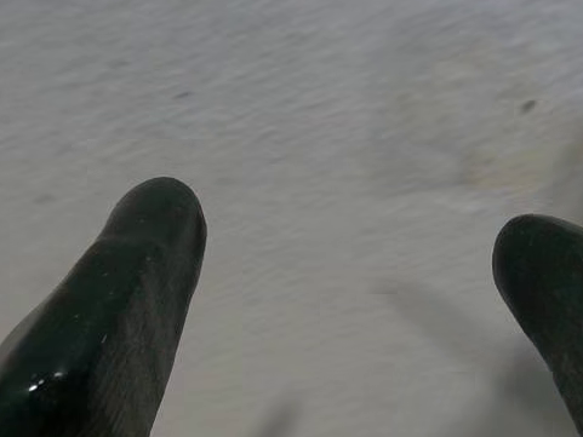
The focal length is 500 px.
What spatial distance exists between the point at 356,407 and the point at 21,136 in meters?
0.173

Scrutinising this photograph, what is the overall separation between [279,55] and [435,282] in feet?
0.337

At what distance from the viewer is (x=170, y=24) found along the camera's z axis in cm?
11.2

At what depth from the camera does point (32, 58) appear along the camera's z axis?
11.4cm

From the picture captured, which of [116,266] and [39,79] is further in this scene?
[39,79]

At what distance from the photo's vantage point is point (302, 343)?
0.629 ft

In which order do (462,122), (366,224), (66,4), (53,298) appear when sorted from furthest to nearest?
(366,224) → (462,122) → (66,4) → (53,298)

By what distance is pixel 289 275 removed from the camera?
0.552ft

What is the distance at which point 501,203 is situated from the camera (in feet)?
0.516

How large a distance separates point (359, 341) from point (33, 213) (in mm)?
123

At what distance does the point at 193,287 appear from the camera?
99mm

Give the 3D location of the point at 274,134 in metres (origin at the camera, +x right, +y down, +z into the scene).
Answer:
(-0.005, -0.023, 0.133)

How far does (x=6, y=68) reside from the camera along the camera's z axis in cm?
11.5

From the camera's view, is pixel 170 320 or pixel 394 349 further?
pixel 394 349

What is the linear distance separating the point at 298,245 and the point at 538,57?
8.9cm

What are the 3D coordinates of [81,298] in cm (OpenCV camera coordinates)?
(-2.7, 1.0, 6.5)

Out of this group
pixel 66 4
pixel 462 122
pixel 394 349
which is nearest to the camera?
pixel 66 4

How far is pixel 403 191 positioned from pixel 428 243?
0.026 meters

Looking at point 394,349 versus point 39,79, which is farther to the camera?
point 394,349

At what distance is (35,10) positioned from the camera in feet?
0.353

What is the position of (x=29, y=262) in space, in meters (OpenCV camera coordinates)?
(-0.077, 0.013, 0.151)

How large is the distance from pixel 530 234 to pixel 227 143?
79mm

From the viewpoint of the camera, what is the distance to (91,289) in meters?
0.066
